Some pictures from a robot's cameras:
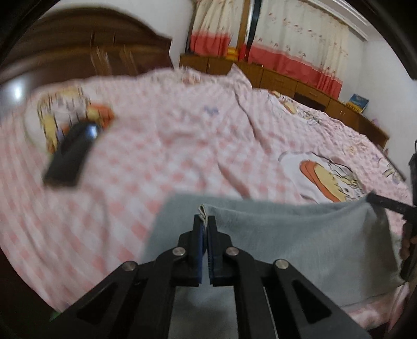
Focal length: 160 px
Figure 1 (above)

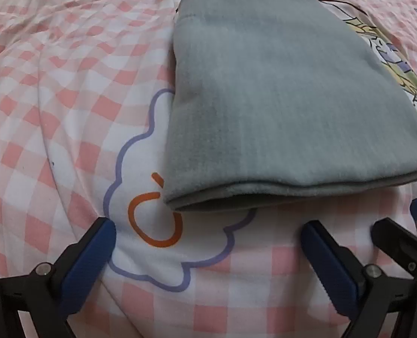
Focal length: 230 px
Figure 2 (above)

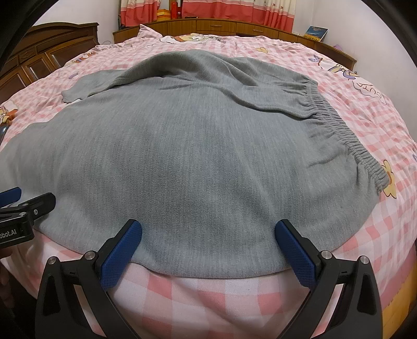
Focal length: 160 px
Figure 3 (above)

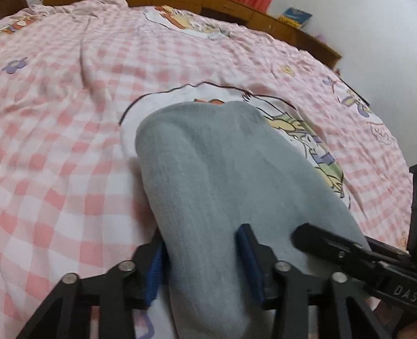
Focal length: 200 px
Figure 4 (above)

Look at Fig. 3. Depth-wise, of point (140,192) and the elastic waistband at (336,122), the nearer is point (140,192).
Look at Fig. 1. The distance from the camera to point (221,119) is 42.4 cm.
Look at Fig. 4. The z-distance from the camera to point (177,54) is 32.7 cm.
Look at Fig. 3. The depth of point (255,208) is 9.8 cm.
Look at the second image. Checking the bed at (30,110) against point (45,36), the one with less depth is the bed at (30,110).
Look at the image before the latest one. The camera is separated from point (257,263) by 8.4 cm.
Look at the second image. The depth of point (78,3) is 22.3 cm.
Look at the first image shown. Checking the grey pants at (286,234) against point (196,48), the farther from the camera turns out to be point (196,48).
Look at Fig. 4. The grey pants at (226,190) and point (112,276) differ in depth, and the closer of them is point (112,276).
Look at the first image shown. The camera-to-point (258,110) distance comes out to 54.3 cm.
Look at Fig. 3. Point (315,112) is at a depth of 17.1 cm.
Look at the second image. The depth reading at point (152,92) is 13.3 cm.
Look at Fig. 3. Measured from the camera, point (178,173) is 10.0 cm away.
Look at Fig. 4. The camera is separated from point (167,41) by 34.9 cm.
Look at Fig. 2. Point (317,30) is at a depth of 13.6 cm.
